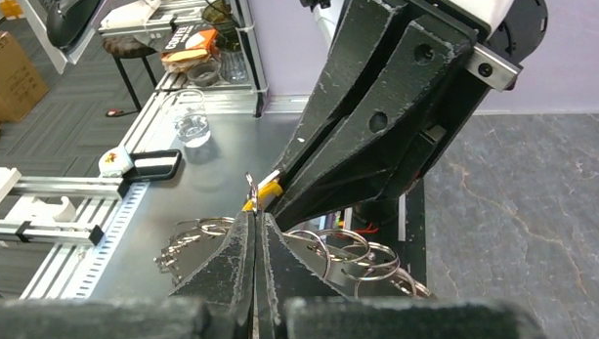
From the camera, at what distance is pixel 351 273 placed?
59.7 cm

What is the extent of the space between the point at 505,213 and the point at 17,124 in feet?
9.32

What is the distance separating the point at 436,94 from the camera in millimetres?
177

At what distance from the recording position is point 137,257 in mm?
667

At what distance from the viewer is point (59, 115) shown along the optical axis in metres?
2.52

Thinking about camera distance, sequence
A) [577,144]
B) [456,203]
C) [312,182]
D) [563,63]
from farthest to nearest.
1. [563,63]
2. [577,144]
3. [456,203]
4. [312,182]

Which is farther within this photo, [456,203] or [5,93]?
[5,93]

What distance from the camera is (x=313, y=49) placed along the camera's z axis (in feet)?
2.75

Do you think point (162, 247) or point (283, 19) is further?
point (283, 19)

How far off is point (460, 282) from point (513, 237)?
10.7cm

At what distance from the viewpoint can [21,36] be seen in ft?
11.62

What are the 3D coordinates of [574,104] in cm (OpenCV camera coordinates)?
(51.5, -12.4, 83.9)

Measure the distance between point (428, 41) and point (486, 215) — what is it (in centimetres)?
54.5

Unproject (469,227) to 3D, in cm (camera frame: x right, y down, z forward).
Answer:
(24.5, 8.4, 63.4)

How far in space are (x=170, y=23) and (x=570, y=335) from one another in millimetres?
1196

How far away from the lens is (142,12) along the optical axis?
1306 millimetres

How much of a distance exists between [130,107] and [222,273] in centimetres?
259.7

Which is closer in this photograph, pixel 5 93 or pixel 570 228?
pixel 570 228

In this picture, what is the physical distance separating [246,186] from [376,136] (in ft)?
1.92

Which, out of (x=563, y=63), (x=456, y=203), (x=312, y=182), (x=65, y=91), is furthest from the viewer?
(x=65, y=91)

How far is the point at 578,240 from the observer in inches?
23.51

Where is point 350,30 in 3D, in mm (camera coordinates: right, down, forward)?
(21, -58, 180)

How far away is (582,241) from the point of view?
59.5 centimetres
